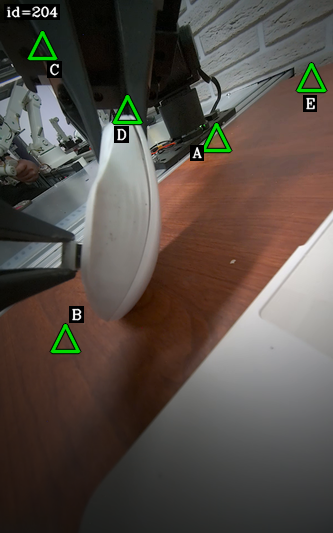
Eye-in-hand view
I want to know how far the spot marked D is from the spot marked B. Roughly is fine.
0.15 meters

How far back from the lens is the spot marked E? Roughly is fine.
0.32 meters

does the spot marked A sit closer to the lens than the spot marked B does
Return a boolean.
false

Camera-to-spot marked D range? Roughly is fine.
0.11 meters

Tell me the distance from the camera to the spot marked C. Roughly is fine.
0.10 meters

